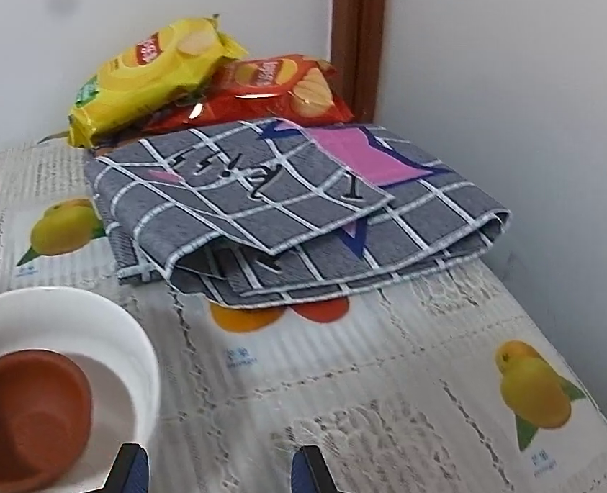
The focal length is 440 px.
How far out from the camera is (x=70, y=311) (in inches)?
6.98

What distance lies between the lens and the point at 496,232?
11.76 inches

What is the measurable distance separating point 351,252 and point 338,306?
3.7 cm

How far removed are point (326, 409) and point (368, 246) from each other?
0.115 m

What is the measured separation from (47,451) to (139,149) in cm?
23.8

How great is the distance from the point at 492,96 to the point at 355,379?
13.80 inches

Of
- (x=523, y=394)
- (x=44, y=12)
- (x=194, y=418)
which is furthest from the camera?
(x=44, y=12)

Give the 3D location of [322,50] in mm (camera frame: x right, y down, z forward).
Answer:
(38, -285, 600)

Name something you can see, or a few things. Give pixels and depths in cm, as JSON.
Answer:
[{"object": "bench", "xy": [392, 430], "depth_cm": 19.9}, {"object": "white bowl", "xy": [18, 319], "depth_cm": 17.3}]

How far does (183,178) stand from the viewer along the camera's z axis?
0.305 m

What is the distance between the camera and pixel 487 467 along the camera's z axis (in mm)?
184

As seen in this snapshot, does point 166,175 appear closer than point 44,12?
Yes

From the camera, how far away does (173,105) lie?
1.366 ft

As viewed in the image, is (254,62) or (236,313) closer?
(236,313)

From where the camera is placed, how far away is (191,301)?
25.0 cm

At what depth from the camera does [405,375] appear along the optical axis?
8.96 inches

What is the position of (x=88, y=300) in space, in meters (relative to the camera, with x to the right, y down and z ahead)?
(-0.092, 0.021, 0.175)

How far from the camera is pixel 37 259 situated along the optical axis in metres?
0.280
